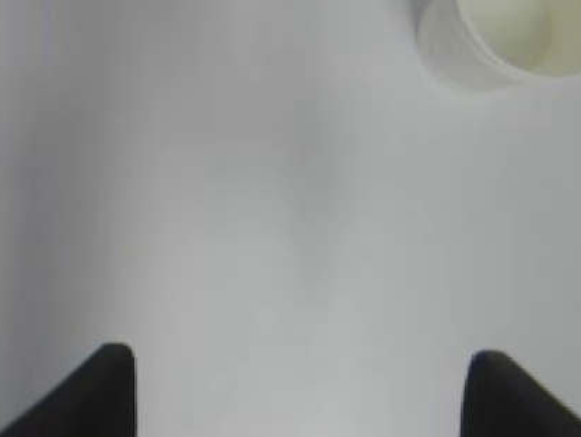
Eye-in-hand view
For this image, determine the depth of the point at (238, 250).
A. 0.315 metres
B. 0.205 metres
A
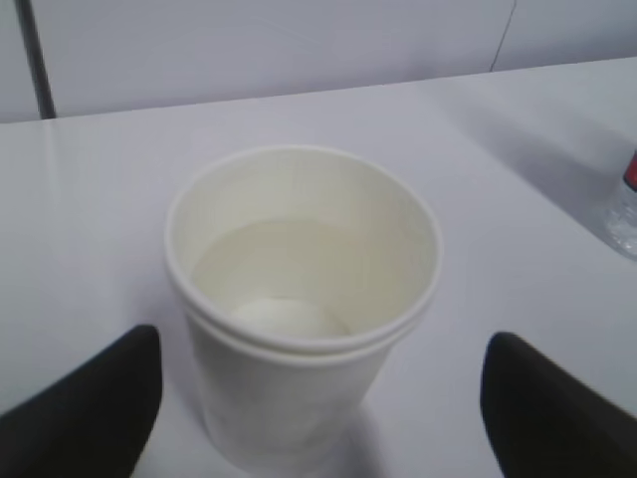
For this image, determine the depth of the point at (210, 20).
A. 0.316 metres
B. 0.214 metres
A
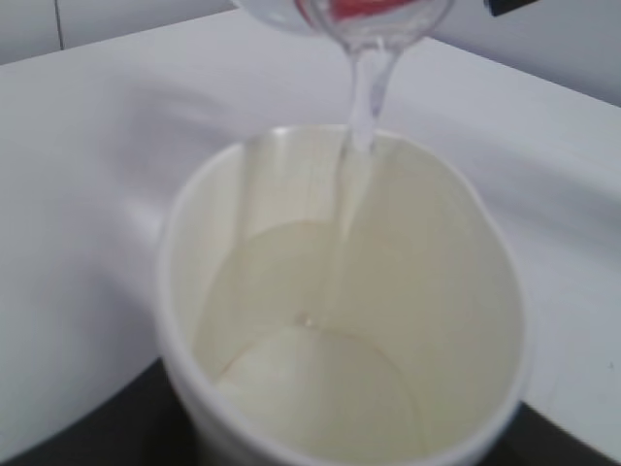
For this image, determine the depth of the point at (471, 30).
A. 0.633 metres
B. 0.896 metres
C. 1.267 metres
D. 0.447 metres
A
